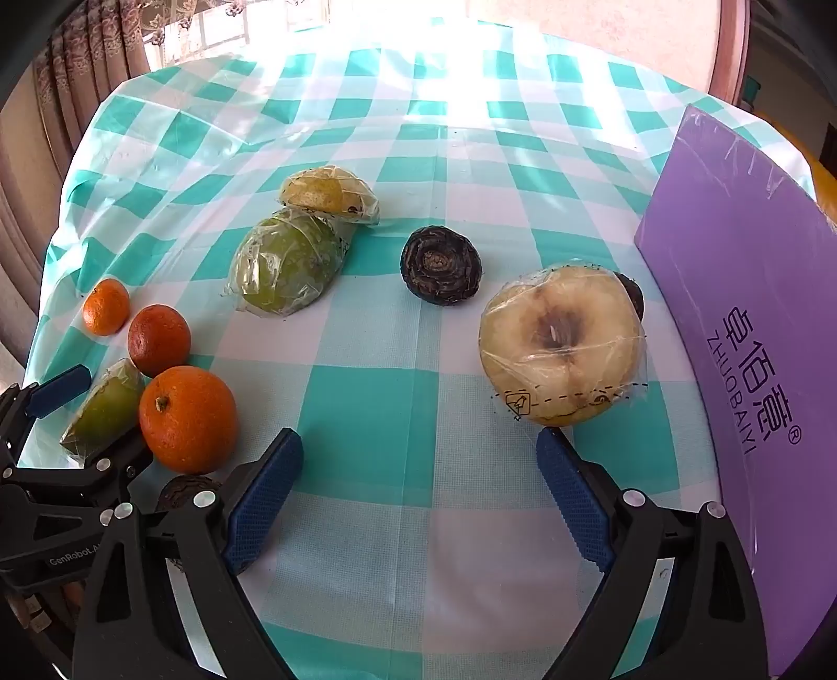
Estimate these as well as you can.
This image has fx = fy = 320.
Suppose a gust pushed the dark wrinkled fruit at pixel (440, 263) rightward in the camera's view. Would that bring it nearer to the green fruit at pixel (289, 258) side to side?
No.
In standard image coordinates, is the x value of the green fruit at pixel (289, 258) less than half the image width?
Yes.
